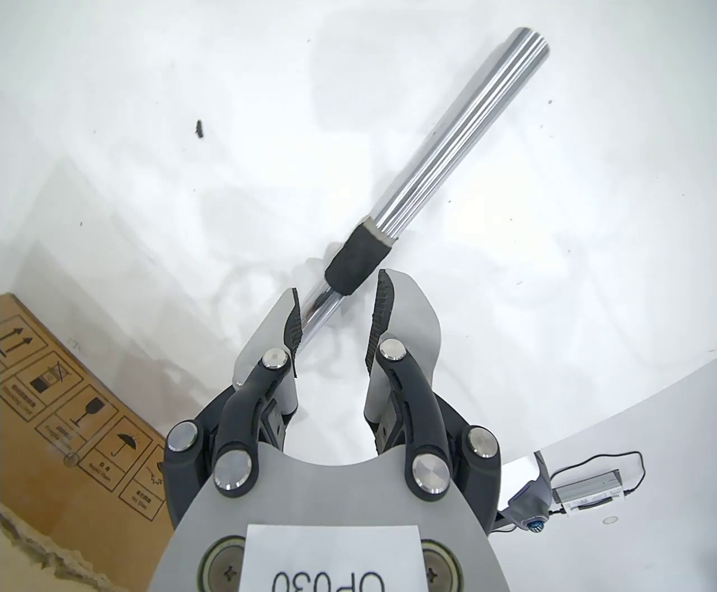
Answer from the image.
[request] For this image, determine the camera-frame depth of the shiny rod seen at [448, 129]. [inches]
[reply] 4.3 inches
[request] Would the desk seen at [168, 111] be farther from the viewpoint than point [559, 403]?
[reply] no
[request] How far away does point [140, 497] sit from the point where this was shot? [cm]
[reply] 18.7 centimetres
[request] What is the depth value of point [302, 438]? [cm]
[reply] 19.8 centimetres
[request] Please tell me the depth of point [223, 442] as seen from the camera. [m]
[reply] 0.062 metres
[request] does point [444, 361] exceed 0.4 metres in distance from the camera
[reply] no
